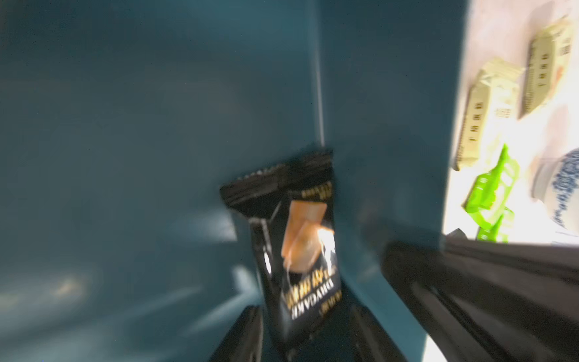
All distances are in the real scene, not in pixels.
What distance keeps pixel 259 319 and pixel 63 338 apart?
0.068 metres

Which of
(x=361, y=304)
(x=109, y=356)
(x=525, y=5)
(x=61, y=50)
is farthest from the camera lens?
(x=525, y=5)

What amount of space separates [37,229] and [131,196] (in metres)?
0.025

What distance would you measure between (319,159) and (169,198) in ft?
0.223

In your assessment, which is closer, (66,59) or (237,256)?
(66,59)

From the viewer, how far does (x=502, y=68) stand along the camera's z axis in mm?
178

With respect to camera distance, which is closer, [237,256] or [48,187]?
[48,187]

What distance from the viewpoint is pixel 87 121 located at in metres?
0.071

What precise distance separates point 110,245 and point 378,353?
9.5 centimetres

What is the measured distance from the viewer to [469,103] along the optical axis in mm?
173

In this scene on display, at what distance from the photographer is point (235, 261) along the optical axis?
10.5 centimetres

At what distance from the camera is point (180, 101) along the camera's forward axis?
80mm

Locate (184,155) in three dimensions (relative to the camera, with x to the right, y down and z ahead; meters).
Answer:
(-0.039, -0.009, 0.086)

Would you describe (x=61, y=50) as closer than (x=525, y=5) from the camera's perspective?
Yes

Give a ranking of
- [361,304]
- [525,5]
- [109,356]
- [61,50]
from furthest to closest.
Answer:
[525,5] > [361,304] > [109,356] > [61,50]

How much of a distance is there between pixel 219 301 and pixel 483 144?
0.713 feet

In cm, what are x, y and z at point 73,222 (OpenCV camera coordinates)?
(-7.0, 1.3, 7.5)

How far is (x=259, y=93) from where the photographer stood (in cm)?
9.2

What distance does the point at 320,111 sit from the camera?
0.109 meters

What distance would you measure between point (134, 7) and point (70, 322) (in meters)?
0.100

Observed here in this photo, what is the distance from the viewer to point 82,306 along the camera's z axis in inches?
3.19

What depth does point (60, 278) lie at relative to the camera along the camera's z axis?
0.077 meters

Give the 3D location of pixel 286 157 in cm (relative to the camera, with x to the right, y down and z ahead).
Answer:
(-0.1, -1.0, 10.6)
